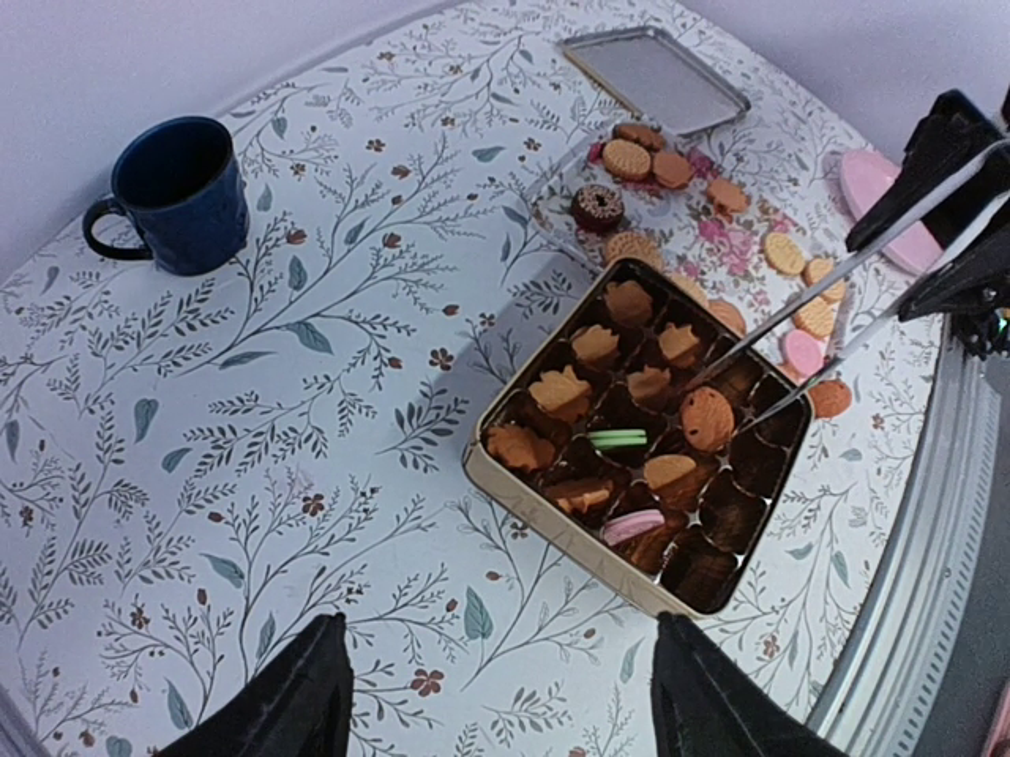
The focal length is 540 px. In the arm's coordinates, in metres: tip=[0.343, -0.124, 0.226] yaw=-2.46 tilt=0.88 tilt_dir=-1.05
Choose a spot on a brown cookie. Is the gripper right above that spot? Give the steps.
Brown cookie: pixel (706, 418)
Going straight down, the gripper lands at: (433, 613)
Gap right in the image ≈ 0.161 m
Gap up in the image ≈ 0.113 m
Image right, in the arm's axes = (cos(yaw), sin(yaw)) = (cos(-2.46), sin(-2.46)) = (-0.777, -0.630)
Image up, in the arm's axes = (-sin(yaw), cos(yaw)) = (0.630, -0.777)
Move = gap right × image right + gap up × image up = 0.161 × (-0.777, -0.630) + 0.113 × (0.630, -0.777) = (-0.054, -0.189) m
New position = tip + move = (0.343, -0.124) + (-0.054, -0.189) = (0.289, -0.313) m
Length of the move = √((-0.054)² + (-0.189)²) = 0.197 m
Lined up (within 0.02 m)? 0.197 ≥ 0.02, so no
